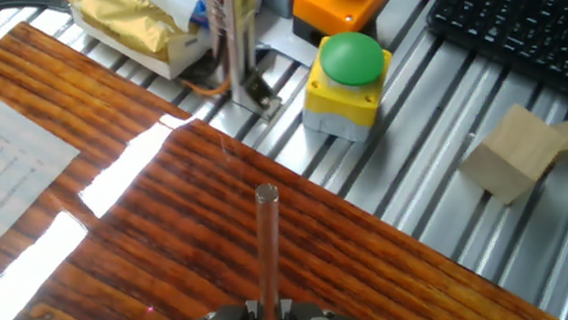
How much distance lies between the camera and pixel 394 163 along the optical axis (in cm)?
54.7

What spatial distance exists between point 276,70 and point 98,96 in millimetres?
192

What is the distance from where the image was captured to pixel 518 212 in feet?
1.739

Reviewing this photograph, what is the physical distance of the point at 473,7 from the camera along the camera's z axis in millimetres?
621

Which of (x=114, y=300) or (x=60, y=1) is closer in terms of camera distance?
(x=114, y=300)

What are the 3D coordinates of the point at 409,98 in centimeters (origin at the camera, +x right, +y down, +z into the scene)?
(13.6, -6.7, 58.6)

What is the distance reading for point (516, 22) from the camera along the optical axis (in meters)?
0.615

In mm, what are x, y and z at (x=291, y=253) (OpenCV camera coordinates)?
(7, 87, 497)

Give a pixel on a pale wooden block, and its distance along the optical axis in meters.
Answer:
(515, 151), 0.495 meters

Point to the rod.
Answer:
(266, 244)

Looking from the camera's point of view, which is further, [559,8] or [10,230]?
[559,8]

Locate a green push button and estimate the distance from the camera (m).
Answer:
[348, 79], 0.490 m

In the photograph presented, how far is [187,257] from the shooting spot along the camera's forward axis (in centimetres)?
49.1

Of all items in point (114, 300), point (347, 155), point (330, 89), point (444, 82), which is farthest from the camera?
point (444, 82)

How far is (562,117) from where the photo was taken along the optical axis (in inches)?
23.02

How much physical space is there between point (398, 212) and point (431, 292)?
8.0 centimetres

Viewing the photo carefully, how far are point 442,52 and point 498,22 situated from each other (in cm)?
7.0

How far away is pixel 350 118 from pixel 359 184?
67mm

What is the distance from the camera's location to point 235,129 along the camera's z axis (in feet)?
1.825

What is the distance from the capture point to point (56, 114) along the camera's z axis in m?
0.550
